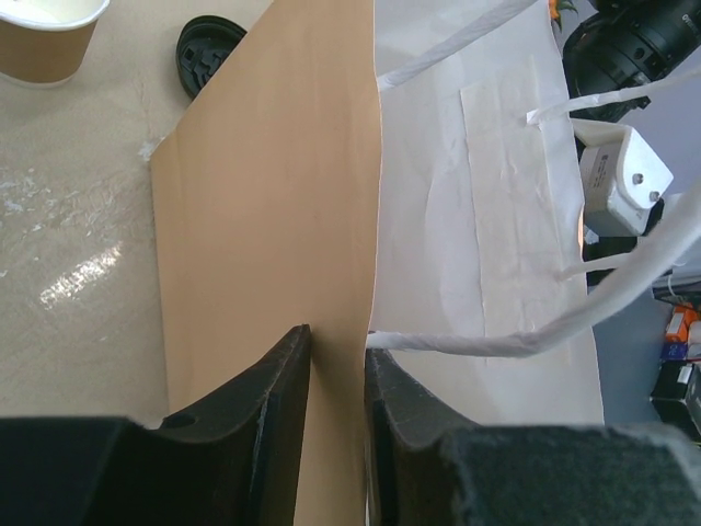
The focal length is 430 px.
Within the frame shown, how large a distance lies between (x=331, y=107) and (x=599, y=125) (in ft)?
0.604

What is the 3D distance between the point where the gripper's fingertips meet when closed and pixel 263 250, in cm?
5.0

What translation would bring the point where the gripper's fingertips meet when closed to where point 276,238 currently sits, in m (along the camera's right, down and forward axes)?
(-0.023, -0.035, 0.017)

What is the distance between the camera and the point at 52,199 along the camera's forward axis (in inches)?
11.75

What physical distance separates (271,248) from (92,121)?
0.819 ft

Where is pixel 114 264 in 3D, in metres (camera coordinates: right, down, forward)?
(-0.181, -0.001, 0.315)

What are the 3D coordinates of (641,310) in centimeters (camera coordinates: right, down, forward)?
(54.7, 8.5, 81.5)

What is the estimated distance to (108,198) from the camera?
1.049 ft

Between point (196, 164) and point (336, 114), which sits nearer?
point (336, 114)

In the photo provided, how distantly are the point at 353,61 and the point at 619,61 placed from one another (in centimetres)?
21.8

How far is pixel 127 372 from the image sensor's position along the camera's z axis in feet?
1.012

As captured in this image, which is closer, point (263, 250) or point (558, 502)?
point (558, 502)

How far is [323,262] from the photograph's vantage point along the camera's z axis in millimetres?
141

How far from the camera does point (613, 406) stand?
27.26 inches

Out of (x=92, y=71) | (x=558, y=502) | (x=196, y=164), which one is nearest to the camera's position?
(x=558, y=502)

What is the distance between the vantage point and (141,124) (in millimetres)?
343

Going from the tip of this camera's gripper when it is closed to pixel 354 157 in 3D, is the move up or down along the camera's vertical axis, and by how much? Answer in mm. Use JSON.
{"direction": "up", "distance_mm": 57}

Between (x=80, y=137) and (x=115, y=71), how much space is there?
6.5cm

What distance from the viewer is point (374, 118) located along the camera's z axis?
0.121 m

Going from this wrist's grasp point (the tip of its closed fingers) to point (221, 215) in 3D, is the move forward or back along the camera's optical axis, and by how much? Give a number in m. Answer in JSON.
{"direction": "forward", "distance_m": 0.062}

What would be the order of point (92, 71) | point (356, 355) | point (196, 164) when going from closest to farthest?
point (356, 355) < point (196, 164) < point (92, 71)

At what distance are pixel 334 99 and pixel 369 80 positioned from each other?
16 mm

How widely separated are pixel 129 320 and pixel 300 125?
0.784ft

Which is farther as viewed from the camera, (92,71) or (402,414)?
(92,71)

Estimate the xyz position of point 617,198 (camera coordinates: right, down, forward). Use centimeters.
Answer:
(13.6, -3.5, 22.1)

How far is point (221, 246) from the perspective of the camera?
21.2 cm

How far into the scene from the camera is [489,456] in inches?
1.29
